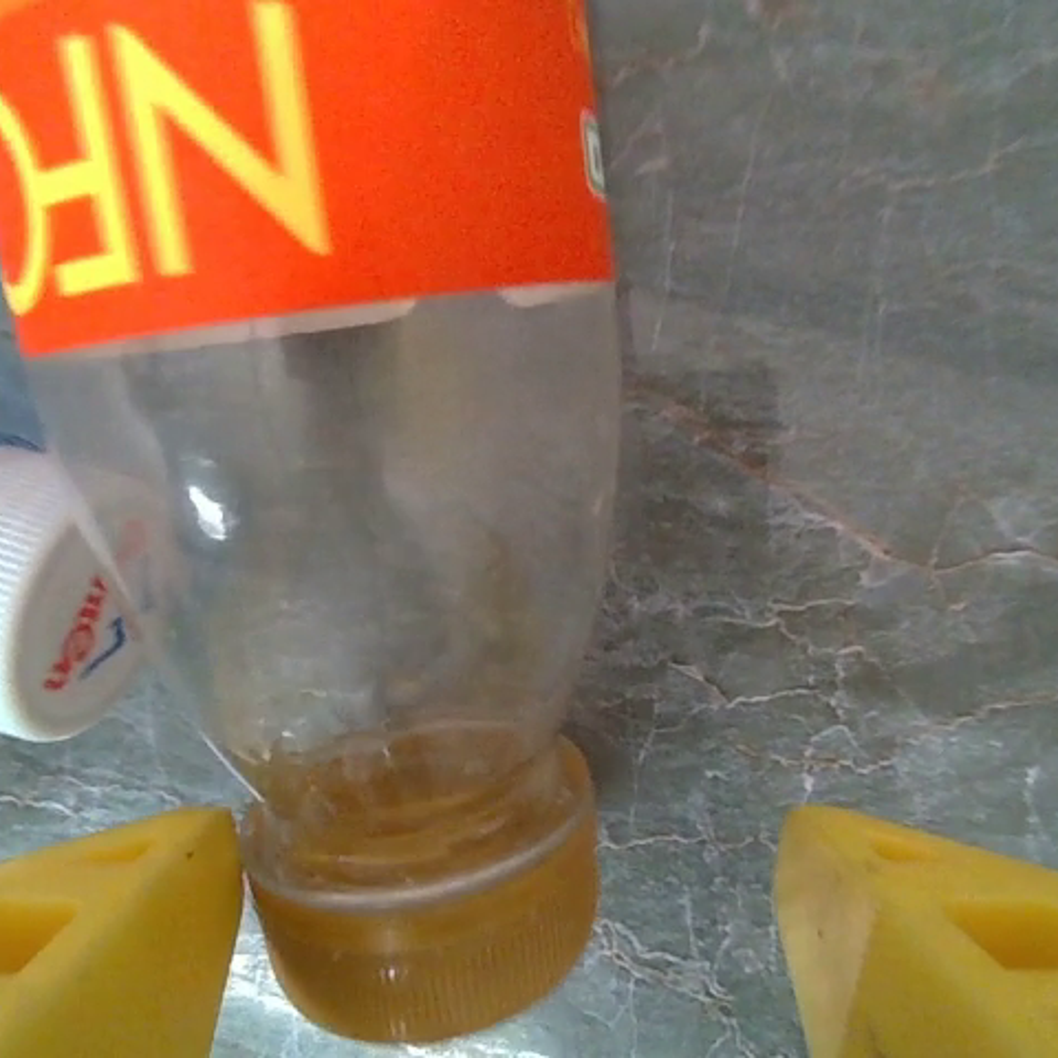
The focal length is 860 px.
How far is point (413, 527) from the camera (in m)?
0.07
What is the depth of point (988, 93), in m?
0.10
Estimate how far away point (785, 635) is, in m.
0.11
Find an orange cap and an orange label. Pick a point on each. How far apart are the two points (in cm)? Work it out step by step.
Orange cap: at (448, 964), depth ~ 8.3 cm
Orange label: at (199, 164), depth ~ 6.1 cm
Difference across the image ~ 7.0 cm
Depth difference = 8.3 - 6.1 = 2.2 cm
Total distance = sqrt(difference across the image**2 + depth difference**2) = sqrt(7.0**2 + 2.2**2) = 7.3 cm
